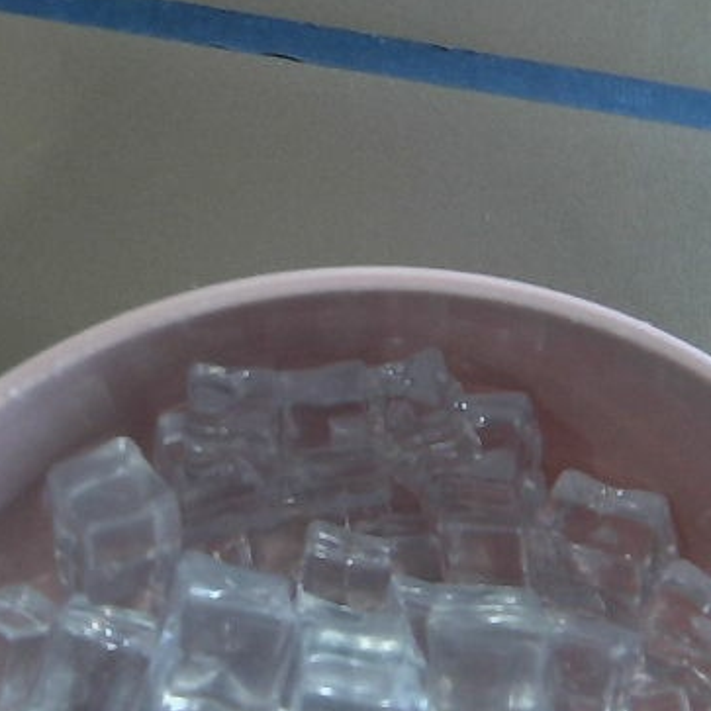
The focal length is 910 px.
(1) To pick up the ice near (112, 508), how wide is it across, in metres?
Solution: 0.026 m
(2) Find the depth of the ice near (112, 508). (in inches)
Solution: 7.2 in
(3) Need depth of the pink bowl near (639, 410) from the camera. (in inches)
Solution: 6.3 in
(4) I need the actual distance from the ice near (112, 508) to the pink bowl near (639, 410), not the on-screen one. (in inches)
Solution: 4.1 in
